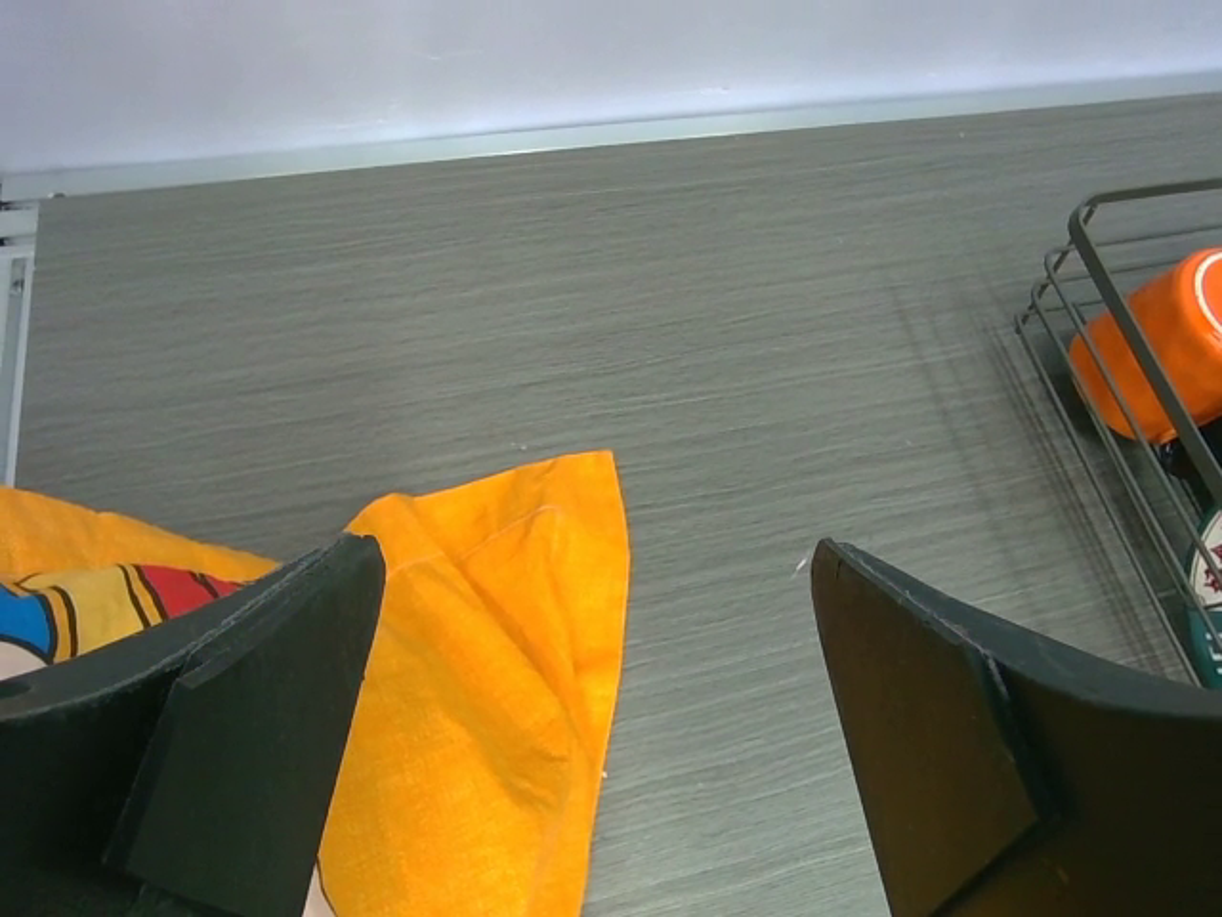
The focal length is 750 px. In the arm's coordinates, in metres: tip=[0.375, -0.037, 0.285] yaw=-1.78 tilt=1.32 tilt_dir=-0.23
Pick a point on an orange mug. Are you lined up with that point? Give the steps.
Orange mug: at (1177, 306)
Going straight down, the gripper lands at: (566, 705)
Error right in the image ≈ 0.320 m
Error up in the image ≈ 0.197 m
Image right, in the arm's axes = (cos(yaw), sin(yaw)) = (cos(-1.78), sin(-1.78)) = (-0.208, -0.978)
Image up, in the arm's axes = (-sin(yaw), cos(yaw)) = (0.978, -0.208)
Move = error right × image right + error up × image up = 0.320 × (-0.208, -0.978) + 0.197 × (0.978, -0.208) = (0.126, -0.354) m
Goal = tip + move = (0.375, -0.037) + (0.126, -0.354) = (0.501, -0.391) m
Distance to move = √(0.126² + (-0.354)²) = 0.376 m
Lined up (within 0.02 m)? 0.376 ≥ 0.02, so no
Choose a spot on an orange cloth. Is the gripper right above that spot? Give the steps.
Orange cloth: at (464, 801)
Going straight down, the gripper lands at: (566, 705)
Error right in the image ≈ -0.038 m
Error up in the image ≈ -0.043 m
Image right, in the arm's axes = (cos(yaw), sin(yaw)) = (cos(-1.78), sin(-1.78)) = (-0.208, -0.978)
Image up, in the arm's axes = (-sin(yaw), cos(yaw)) = (0.978, -0.208)
Move = error right × image right + error up × image up = -0.038 × (-0.208, -0.978) + (-0.043) × (0.978, -0.208) = (-0.034, 0.046) m
Goal = tip + move = (0.375, -0.037) + (-0.034, 0.046) = (0.341, 0.009) m
Distance to move = √((-0.034)² + 0.046²) = 0.057 m
Lined up (within 0.02 m)? 0.057 ≥ 0.02, so no
